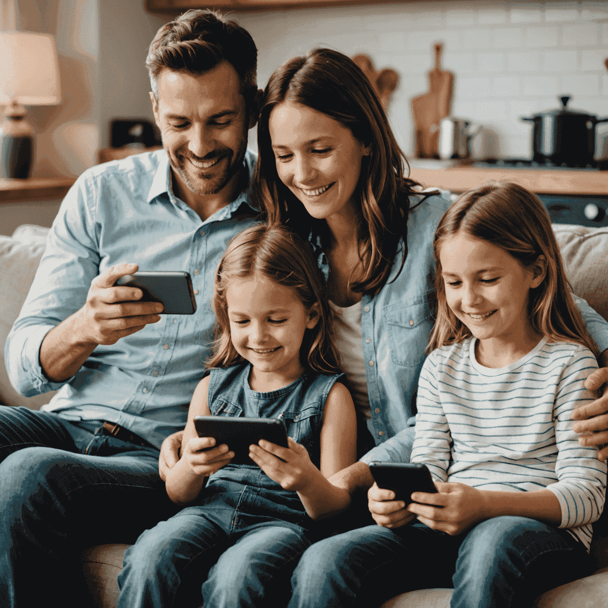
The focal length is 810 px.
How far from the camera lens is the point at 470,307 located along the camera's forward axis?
144 centimetres

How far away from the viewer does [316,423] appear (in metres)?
1.59

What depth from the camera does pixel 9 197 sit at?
367 centimetres

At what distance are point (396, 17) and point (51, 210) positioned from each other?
79.7 inches

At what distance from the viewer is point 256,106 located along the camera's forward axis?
1859 millimetres

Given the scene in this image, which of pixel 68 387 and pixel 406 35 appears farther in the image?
pixel 406 35

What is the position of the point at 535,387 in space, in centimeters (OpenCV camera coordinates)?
(41, 15, 143)

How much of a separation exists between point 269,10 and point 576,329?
3.43 metres

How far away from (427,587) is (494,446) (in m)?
0.27

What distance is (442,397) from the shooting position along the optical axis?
1.52m

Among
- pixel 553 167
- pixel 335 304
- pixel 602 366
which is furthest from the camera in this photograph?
pixel 553 167

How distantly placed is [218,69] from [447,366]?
82 centimetres

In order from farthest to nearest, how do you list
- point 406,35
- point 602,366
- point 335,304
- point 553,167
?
point 406,35, point 553,167, point 335,304, point 602,366

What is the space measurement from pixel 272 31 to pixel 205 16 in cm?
277

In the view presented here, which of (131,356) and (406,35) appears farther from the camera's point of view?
(406,35)

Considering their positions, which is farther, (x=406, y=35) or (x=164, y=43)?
(x=406, y=35)

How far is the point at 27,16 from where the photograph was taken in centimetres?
414

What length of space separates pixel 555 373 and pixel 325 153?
630mm

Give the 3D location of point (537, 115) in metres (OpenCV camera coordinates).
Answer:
(1.02, -0.82, 3.52)

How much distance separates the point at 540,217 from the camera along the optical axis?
1518mm

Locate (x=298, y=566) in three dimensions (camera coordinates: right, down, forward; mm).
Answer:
(-9, 429, 1321)

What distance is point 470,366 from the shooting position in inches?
60.1

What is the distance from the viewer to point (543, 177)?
3.27 meters
